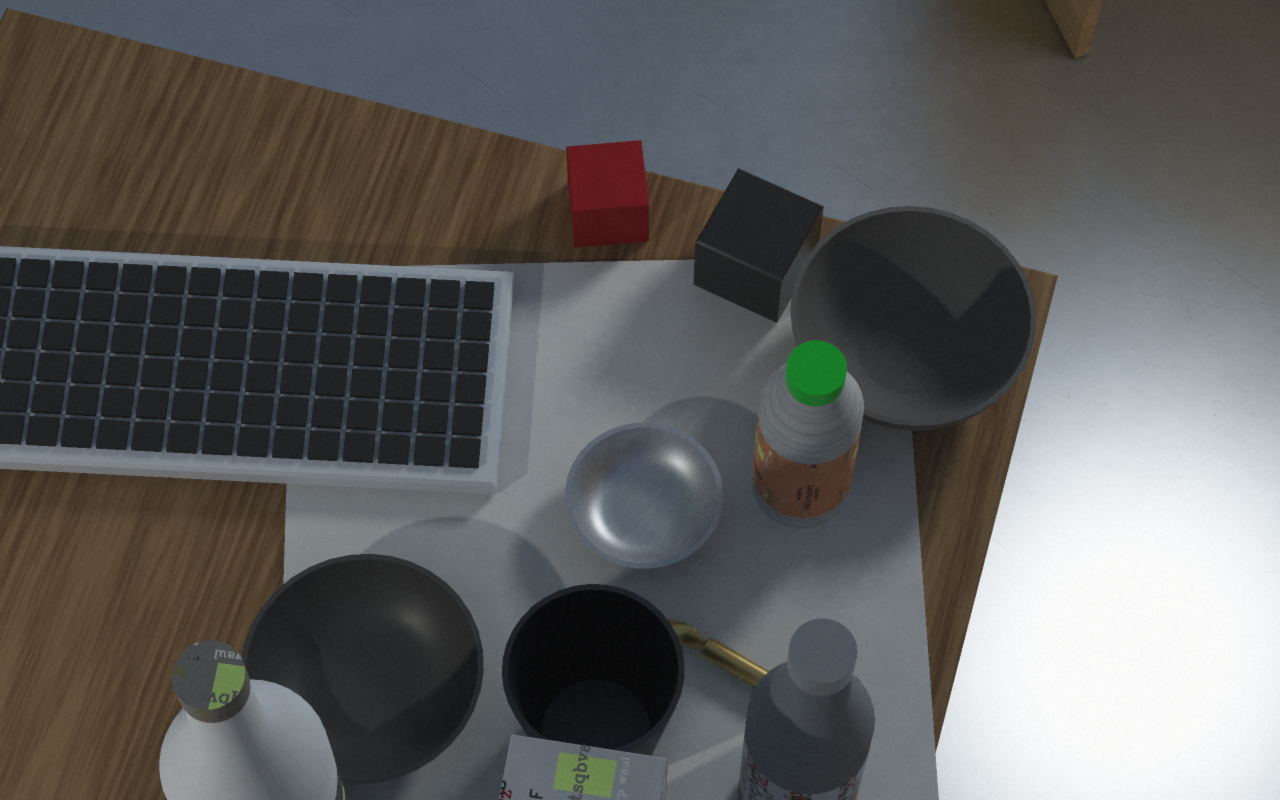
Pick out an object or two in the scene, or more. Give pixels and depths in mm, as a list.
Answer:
- bowl [372,660]: 1444 mm

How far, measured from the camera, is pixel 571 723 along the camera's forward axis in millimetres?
1430

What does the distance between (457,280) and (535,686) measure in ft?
0.816

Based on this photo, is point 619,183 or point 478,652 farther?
point 619,183

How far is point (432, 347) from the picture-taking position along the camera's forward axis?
1.507 metres

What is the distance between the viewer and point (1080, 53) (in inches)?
106.62

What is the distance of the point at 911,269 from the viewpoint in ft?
5.021

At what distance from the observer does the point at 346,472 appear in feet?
4.852

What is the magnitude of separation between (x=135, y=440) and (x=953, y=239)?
45.7 cm

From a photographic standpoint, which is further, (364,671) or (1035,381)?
(1035,381)

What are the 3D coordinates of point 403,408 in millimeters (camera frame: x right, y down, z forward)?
(-128, 5, 1491)

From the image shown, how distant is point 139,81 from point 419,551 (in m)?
0.341

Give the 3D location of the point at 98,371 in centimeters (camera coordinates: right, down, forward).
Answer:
(-29.4, -1.5, 150.0)

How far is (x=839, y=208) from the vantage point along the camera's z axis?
104.13 inches

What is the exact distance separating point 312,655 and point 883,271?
0.378 meters

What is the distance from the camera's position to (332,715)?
1432mm

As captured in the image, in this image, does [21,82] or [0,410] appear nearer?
[0,410]

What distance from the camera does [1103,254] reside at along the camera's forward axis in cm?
262.4
